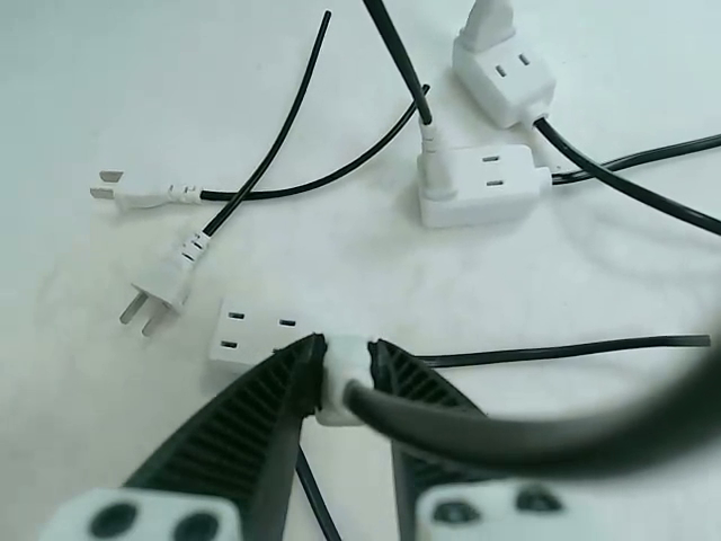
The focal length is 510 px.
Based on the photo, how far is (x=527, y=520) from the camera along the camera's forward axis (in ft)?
0.231

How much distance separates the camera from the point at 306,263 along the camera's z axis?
0.768 feet

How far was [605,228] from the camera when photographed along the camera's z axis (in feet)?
0.734

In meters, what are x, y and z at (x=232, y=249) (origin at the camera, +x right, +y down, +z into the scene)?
(-0.065, -0.010, 0.241)

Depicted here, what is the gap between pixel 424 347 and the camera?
0.214 metres

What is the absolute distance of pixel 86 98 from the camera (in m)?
0.285

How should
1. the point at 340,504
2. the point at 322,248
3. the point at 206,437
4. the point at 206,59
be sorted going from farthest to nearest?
1. the point at 206,59
2. the point at 322,248
3. the point at 340,504
4. the point at 206,437

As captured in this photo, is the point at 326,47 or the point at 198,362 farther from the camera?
the point at 326,47

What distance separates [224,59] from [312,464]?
21.8 centimetres

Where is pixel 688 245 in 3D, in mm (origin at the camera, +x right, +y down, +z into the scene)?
(136, -11, 217)

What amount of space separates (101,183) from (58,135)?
45mm

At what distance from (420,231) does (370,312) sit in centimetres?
4.5

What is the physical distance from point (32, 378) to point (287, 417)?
0.187m

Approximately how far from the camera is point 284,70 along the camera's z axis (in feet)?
0.902

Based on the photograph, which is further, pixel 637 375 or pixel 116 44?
pixel 116 44

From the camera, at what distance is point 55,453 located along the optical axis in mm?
217

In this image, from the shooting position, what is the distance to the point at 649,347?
20.4cm

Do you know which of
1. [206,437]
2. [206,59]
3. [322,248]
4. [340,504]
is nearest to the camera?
[206,437]

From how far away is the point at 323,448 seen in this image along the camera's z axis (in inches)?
8.06

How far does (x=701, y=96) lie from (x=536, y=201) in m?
0.100

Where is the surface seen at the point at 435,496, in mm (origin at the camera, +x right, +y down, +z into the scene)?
(10, 33, 75)
